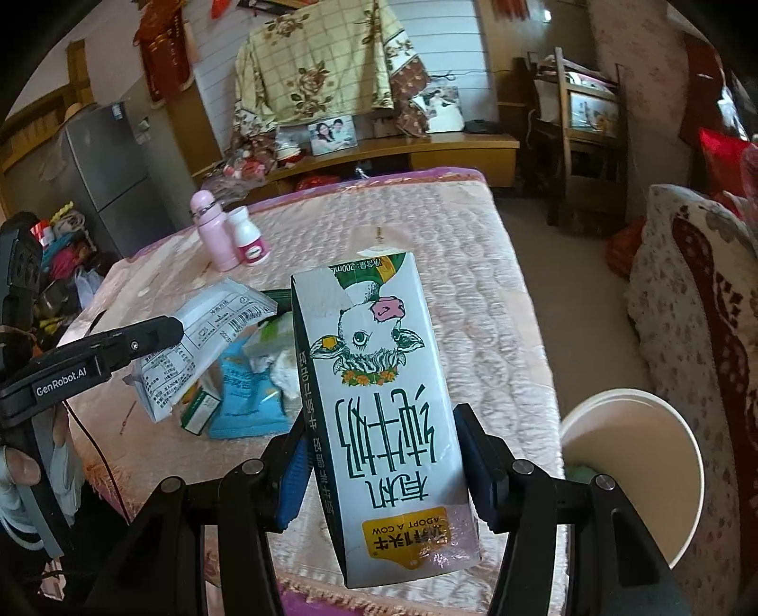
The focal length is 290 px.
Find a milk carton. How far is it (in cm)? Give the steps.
Position in the image: (384, 403)
Edge pixels: (310, 435), (452, 406)
Span in the image = √((452 − 310)² + (435 − 406)²) = 145 px
Physical span ≈ 4.7 cm
Depth = focal length × physical span / span in the image = 290 × 4.7 / 145 = 9.4 cm
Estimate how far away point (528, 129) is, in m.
1.171
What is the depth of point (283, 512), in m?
0.066
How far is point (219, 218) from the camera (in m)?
0.445
